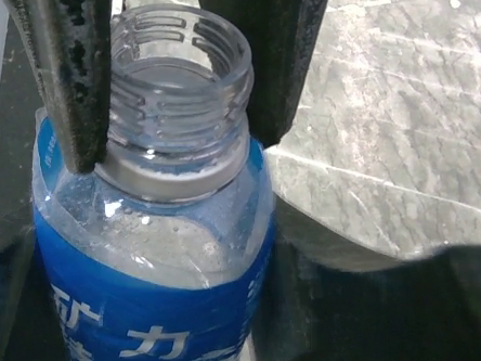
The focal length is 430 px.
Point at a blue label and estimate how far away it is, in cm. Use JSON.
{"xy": [132, 331], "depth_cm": 8.2}
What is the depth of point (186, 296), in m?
0.08
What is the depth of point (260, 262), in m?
0.09
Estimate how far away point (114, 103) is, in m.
0.07
